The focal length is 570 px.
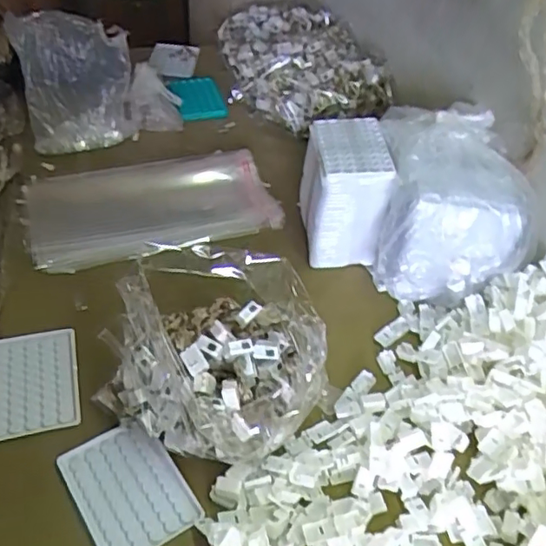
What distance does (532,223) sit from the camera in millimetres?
653

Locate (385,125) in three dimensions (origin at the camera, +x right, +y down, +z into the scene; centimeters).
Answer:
(14.7, -19.3, 74.6)

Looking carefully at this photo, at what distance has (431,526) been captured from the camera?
53.6 centimetres

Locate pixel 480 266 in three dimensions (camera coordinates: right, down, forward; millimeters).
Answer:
(245, -8, 674)

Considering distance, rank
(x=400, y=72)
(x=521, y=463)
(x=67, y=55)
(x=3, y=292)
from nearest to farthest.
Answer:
(x=521, y=463)
(x=3, y=292)
(x=67, y=55)
(x=400, y=72)

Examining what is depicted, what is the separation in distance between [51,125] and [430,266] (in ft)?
2.050

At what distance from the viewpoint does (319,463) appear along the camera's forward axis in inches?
22.16

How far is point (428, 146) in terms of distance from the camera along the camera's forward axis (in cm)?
66.3

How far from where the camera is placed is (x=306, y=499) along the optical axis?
54.2 centimetres

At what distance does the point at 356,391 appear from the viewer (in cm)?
63.9

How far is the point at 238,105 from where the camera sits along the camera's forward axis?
1014 mm

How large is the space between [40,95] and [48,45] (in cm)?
8.4

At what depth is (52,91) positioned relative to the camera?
2.843 feet

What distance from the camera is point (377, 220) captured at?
28.22 inches

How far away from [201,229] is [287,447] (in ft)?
1.121

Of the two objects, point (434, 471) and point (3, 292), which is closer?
point (434, 471)

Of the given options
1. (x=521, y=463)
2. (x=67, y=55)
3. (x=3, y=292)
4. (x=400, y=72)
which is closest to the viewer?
(x=521, y=463)

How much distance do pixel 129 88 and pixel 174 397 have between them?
0.575 metres

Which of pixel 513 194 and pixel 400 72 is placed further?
pixel 400 72

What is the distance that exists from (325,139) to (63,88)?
1.449ft

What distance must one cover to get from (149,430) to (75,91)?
1.984 ft

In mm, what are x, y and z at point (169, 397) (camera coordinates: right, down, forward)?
(-100, 121, 558)

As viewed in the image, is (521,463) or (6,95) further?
(6,95)
